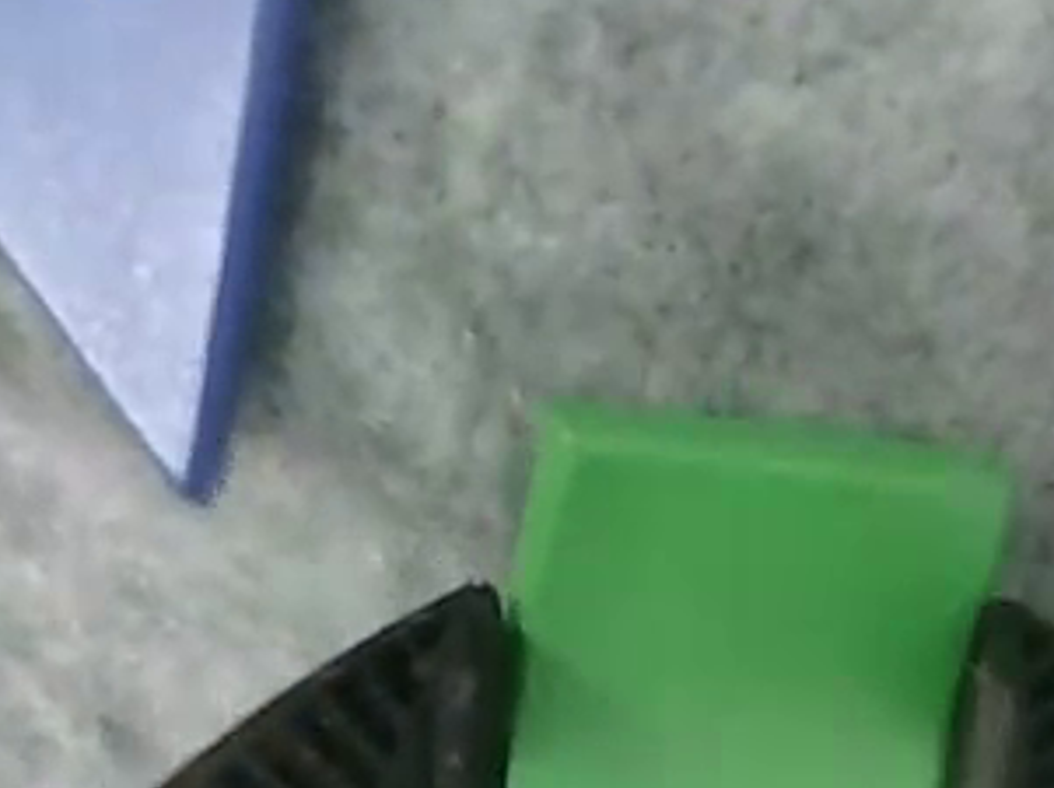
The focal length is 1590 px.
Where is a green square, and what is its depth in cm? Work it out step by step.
Location: (754, 597)
Edge pixels: (519, 632), (959, 668)
Size in pixels = sqrt((959 - 519)^2 + (668 - 632)^2) = 441 px
True size: about 3.3 cm
Distance from the camera = focal length * true size / size in pixels = 1590 * 3.3 / 441 = 11.9 cm
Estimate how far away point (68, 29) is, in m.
0.104
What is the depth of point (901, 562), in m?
0.114
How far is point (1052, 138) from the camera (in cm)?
11.3
